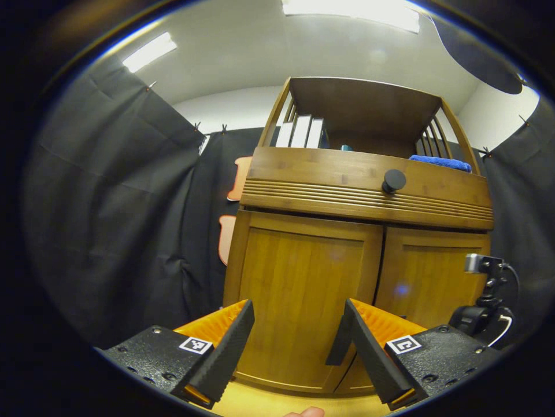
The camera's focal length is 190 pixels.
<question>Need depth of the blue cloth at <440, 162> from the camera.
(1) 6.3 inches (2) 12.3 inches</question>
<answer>2</answer>
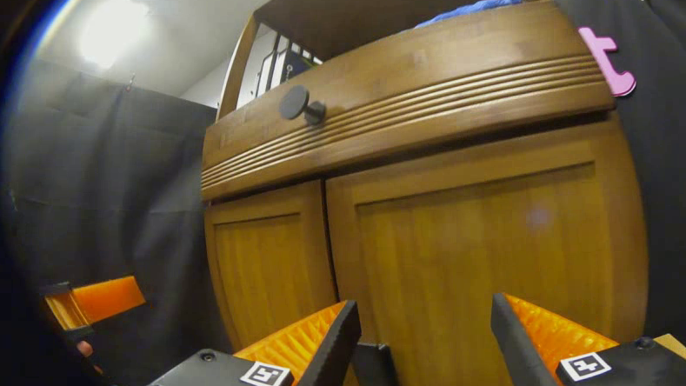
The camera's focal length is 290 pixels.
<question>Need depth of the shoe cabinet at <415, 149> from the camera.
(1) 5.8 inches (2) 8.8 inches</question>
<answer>2</answer>
